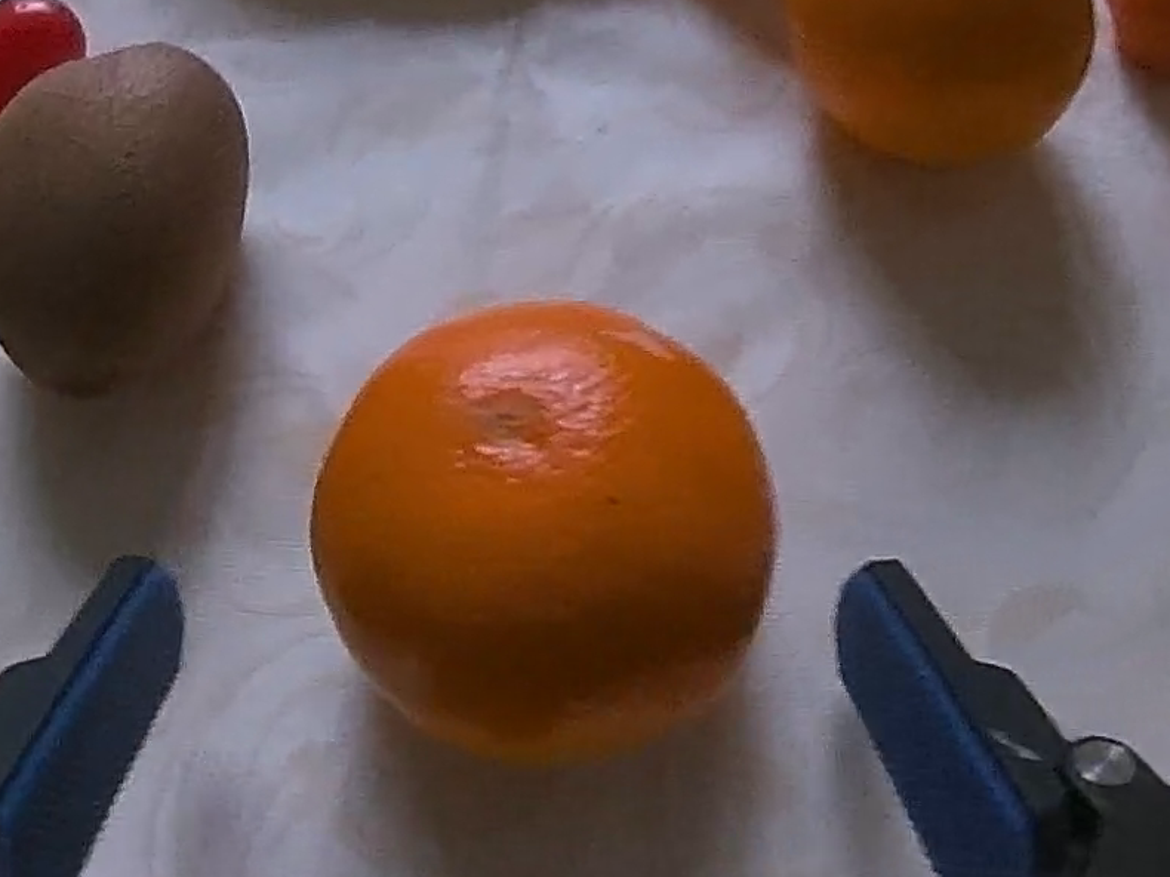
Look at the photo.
The orange at pixel 539,497 measures five centimetres across.
In the real scene, the red tomato at pixel 21,36 and the orange at pixel 539,497 are separated by sixteen centimetres, point to point.
